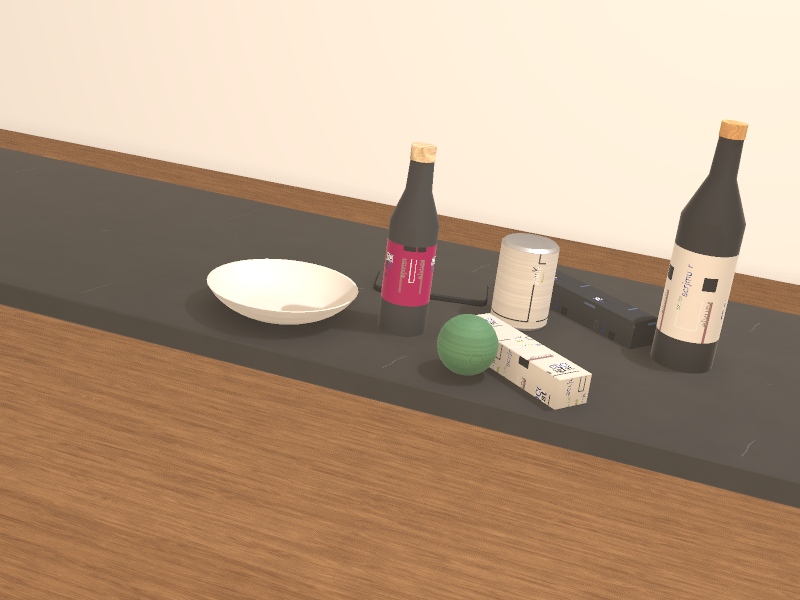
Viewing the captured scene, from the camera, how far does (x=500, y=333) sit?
1.251 metres

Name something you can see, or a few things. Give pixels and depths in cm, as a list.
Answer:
- bottle [703, 263]: 125.3 cm

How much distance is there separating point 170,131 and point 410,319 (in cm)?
429.2

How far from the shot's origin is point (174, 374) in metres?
3.124

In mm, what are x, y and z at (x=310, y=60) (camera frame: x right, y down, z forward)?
(-419, -1122, 5011)

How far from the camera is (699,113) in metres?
4.574

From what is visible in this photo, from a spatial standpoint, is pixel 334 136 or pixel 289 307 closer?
pixel 289 307

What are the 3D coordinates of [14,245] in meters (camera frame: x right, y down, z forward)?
(-0.521, -0.074, 1.445)

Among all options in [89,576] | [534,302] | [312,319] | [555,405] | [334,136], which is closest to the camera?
[555,405]

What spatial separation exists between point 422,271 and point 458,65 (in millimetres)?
3688

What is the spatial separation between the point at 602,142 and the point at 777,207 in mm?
798

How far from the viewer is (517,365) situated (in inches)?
47.35

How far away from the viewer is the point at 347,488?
2.639 meters

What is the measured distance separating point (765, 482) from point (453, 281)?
0.548m

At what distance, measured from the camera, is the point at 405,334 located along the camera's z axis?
130.3 centimetres

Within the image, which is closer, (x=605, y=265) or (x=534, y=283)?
(x=534, y=283)

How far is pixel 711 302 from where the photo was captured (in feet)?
4.163

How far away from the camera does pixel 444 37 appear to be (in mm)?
4794
